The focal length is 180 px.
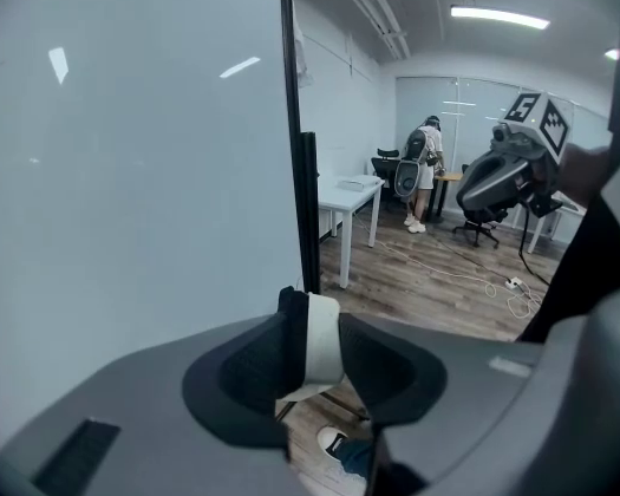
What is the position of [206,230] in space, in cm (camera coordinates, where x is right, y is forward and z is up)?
(-9.4, 14.6, 1.4)

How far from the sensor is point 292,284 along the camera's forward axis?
0.295 meters

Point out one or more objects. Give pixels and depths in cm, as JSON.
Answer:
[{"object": "eraser", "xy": [325, 343], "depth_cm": 10.6}, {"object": "person", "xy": [434, 157], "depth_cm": 186.6}]

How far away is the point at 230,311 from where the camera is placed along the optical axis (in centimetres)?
19.8

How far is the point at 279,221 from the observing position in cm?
22.7

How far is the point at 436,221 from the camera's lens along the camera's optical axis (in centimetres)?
249.7

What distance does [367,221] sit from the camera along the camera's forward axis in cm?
252.6

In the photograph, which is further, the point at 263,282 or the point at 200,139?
the point at 263,282

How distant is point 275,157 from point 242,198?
65 millimetres

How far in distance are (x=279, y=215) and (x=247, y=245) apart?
0.190 ft

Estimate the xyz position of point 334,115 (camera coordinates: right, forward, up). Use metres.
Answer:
(0.280, 1.620, 1.440)

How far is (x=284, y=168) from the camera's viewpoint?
0.205m

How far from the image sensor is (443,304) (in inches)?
51.37

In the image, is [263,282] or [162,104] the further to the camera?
[263,282]

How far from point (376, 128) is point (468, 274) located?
2533 mm

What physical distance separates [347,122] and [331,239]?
4.840 ft

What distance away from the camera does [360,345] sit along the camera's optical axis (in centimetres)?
8.6

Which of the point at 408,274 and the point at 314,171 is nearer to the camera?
the point at 314,171
